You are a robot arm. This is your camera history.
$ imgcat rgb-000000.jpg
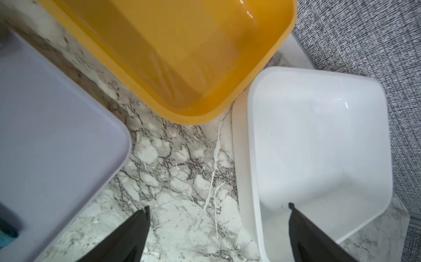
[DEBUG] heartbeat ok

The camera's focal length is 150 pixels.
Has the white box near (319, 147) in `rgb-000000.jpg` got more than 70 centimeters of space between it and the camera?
no
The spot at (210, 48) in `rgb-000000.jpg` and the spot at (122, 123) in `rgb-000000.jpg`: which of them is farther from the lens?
the spot at (210, 48) in `rgb-000000.jpg`
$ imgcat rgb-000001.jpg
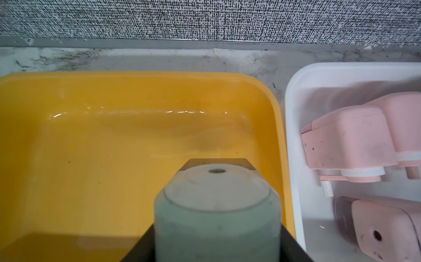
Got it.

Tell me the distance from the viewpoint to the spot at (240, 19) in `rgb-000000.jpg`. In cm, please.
23.8 centimeters
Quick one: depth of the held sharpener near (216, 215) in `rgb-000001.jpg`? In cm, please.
6.2 centimeters
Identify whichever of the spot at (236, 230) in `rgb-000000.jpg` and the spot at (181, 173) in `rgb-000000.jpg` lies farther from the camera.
the spot at (236, 230) in `rgb-000000.jpg`
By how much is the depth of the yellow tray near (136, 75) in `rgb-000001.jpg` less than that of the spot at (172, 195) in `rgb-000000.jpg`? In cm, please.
2.7 centimeters
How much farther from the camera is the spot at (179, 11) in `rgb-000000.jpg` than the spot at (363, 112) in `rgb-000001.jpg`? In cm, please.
4.7 centimeters
